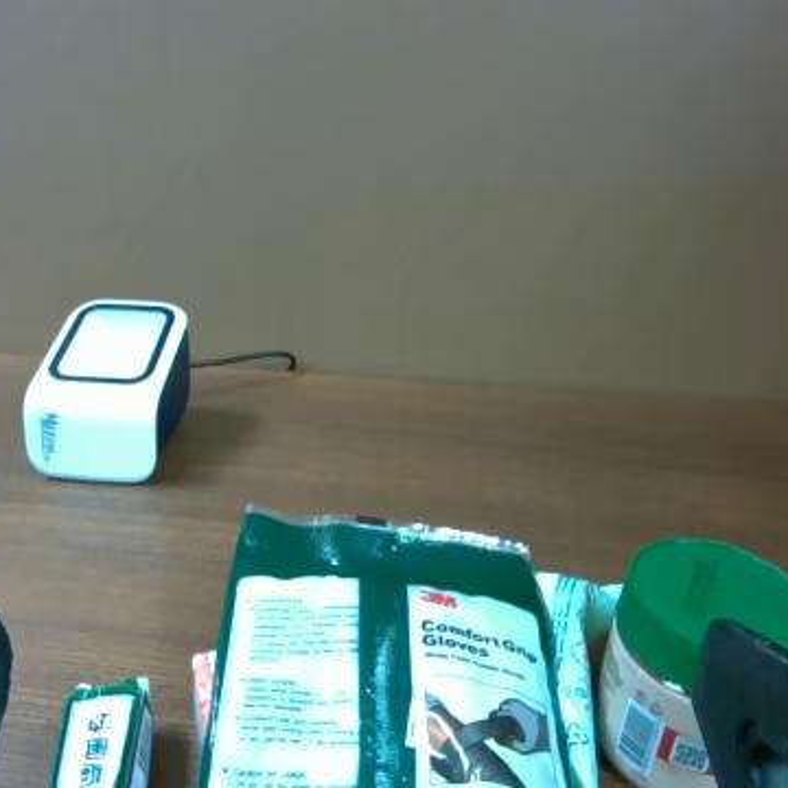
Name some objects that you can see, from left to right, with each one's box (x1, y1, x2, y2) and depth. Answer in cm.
white cube device: [22, 300, 190, 484]; 45.5 cm
small green white box: [53, 679, 153, 788]; 26.5 cm
green glove package: [201, 510, 595, 788]; 27.0 cm

